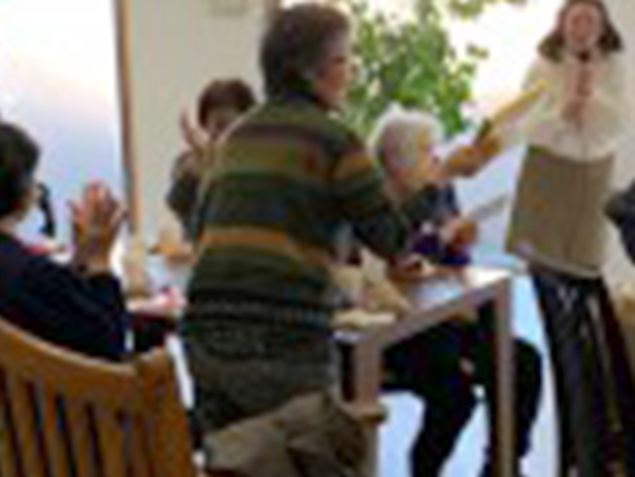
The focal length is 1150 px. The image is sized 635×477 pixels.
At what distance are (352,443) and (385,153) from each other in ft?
4.02

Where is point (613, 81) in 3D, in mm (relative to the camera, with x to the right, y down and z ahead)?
(1057, -561, 4034)

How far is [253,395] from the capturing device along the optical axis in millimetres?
2040

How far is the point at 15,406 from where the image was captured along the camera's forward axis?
169cm

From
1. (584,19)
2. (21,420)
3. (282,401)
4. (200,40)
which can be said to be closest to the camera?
(21,420)

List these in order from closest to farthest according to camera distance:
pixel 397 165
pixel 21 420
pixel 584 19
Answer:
pixel 21 420 < pixel 397 165 < pixel 584 19

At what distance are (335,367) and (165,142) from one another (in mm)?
3846

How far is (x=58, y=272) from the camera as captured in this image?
1949 mm

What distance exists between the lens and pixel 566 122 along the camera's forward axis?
4048 millimetres

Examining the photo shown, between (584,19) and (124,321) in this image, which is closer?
(124,321)

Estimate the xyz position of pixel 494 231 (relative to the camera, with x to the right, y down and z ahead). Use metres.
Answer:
(0.88, -0.04, 5.65)

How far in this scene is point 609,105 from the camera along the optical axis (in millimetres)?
4023

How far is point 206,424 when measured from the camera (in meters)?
2.13

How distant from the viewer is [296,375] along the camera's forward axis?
2.03 meters

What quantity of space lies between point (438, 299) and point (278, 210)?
2.85 ft

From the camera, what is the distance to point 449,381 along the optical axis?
3042mm

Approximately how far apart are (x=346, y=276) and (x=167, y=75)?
3328 millimetres

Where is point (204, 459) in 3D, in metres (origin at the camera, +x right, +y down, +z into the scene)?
(-0.18, 0.36, 1.88)

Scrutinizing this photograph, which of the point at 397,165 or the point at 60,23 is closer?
the point at 397,165

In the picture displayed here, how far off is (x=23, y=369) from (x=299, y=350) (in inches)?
21.3

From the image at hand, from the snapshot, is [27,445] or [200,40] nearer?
[27,445]

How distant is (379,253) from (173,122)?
3.92m

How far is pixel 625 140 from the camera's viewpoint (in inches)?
194
